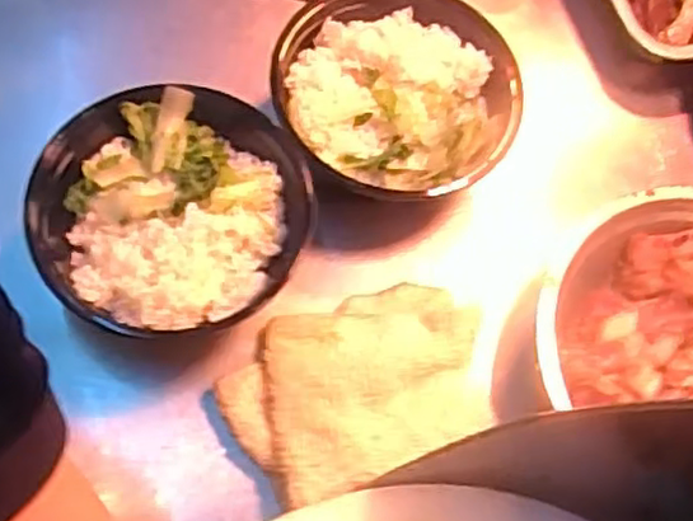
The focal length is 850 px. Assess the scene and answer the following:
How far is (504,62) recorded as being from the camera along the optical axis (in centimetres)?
60.7

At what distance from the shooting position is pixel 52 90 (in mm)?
646

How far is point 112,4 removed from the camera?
657mm

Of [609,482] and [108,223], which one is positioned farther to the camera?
[108,223]

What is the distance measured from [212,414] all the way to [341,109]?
0.732ft

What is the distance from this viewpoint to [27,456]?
288 millimetres

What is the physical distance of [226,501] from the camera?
0.521 metres

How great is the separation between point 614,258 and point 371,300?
17.2cm

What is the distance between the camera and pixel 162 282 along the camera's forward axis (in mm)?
518

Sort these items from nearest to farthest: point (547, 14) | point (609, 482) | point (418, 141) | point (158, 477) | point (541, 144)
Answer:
point (609, 482) → point (158, 477) → point (418, 141) → point (547, 14) → point (541, 144)

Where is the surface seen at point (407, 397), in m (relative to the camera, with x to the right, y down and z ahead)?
(0.037, 0.084, 0.532)

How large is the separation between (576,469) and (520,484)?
0.150ft

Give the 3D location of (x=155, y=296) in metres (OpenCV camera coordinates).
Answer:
(-0.116, 0.022, 0.512)

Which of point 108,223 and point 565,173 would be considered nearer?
point 108,223

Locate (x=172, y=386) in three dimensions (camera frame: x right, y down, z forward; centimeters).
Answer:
(-11.2, 8.1, 54.6)

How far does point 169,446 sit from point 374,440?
0.128m

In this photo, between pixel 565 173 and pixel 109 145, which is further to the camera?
pixel 565 173

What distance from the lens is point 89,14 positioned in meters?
0.648

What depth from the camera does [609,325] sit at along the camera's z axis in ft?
1.862

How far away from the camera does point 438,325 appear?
21.44 inches

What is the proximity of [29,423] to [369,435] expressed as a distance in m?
0.265

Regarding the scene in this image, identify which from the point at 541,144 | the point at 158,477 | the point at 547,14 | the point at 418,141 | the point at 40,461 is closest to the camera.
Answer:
the point at 40,461

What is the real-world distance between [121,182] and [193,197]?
50 mm
